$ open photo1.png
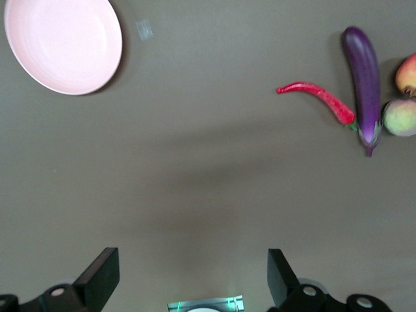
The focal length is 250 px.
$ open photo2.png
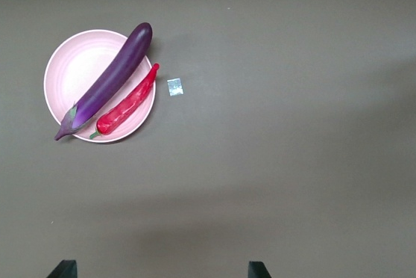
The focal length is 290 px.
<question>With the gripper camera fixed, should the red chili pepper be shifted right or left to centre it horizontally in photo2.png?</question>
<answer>Right</answer>
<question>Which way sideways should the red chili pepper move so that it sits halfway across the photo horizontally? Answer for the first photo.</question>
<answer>Left</answer>
